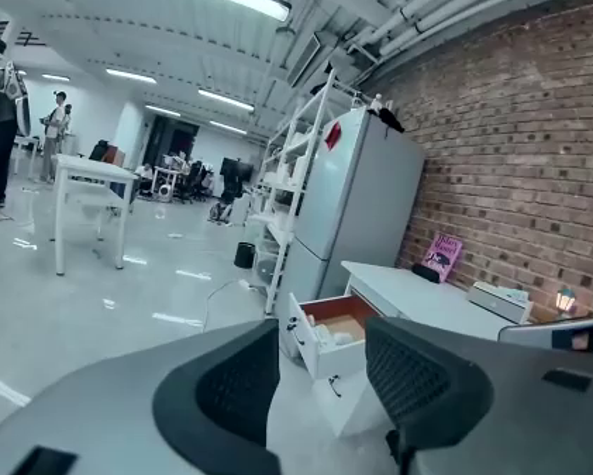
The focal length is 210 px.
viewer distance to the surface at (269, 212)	239.7cm
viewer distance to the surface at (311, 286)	112.7cm
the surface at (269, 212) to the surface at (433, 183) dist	170.2cm
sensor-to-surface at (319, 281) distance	111.1cm
